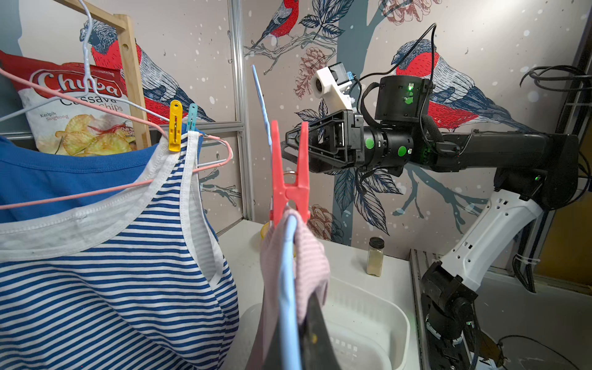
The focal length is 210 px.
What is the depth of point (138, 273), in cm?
26.3
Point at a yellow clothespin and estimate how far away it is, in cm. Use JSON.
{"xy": [175, 124], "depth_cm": 25.0}
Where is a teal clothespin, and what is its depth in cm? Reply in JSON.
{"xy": [192, 116], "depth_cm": 35.3}
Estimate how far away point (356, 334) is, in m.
0.363
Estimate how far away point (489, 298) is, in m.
0.563
